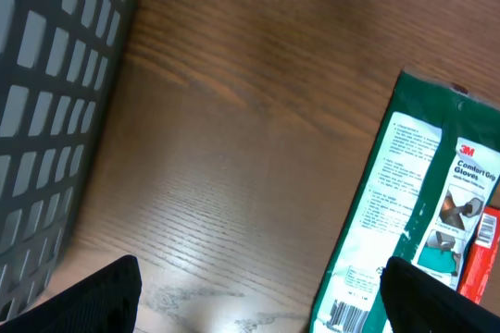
Question: For the quickest grab of the green pack located at column 444, row 142, should the gripper parked at the right or left edge of the picture be used?
1) right
2) left
Answer: 1) right

Question: Suppose someone pokes the green pack located at column 444, row 142 so it slides left in the picture; does it go away from the centre or toward the centre of the frame?
1) away from the centre
2) toward the centre
Answer: 2) toward the centre

Question: Is the right half of the image free of the part of the grey basket located at column 41, row 47?
1) yes
2) no
Answer: 1) yes

